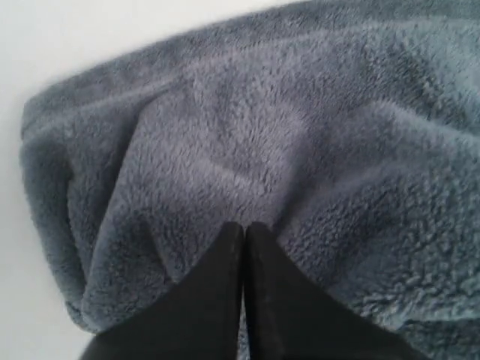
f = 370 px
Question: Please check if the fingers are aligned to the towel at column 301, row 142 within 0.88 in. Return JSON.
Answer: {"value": false}

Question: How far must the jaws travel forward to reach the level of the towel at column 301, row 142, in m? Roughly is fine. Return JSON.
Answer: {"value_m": 0.08}

